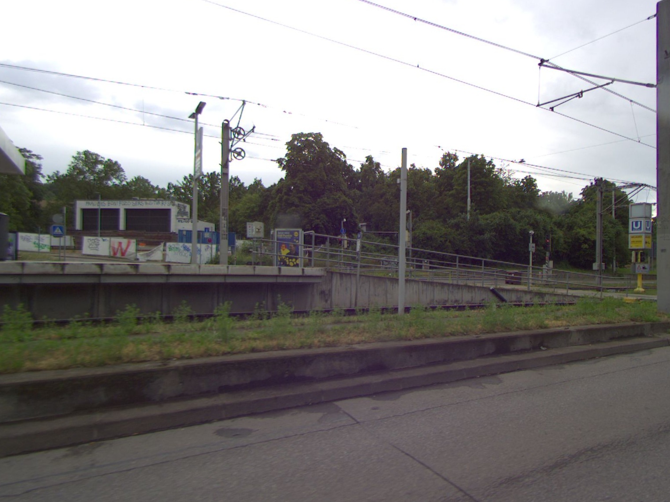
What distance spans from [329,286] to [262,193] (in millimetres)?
62570

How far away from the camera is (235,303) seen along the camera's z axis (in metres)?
10.4

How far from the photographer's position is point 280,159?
126 ft

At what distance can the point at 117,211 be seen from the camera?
6801 centimetres

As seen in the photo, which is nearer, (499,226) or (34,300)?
(34,300)

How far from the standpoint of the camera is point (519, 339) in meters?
6.50

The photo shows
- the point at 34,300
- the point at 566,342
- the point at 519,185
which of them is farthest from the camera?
the point at 519,185

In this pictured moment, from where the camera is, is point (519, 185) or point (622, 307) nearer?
point (622, 307)

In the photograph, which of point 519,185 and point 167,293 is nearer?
point 167,293

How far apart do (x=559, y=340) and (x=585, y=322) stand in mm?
1053

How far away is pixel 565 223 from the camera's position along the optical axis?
48.2m

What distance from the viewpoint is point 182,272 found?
9.23 metres

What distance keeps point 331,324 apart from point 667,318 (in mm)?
7522

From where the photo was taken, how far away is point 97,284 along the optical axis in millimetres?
9003

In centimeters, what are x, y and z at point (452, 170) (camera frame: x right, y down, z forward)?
(1719, -1130, 6231)

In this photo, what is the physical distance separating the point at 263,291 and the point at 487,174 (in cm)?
4543

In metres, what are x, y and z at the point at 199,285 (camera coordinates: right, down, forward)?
(-3.07, 0.76, 9.98)

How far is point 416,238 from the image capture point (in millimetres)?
38743

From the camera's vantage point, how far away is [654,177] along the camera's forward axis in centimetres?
980

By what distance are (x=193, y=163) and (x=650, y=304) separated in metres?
11.8

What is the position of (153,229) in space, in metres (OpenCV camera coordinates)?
(-25.62, -2.98, 62.43)

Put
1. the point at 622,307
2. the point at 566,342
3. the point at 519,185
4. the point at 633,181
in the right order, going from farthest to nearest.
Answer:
the point at 519,185, the point at 633,181, the point at 622,307, the point at 566,342

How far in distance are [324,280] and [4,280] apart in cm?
668
